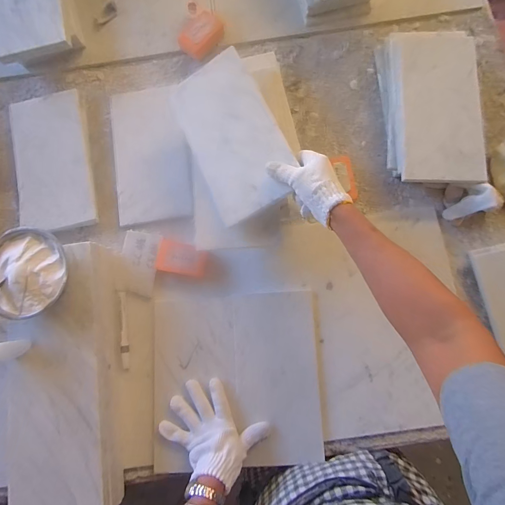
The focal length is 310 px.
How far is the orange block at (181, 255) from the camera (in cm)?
60.3
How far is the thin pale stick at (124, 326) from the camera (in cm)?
59.8
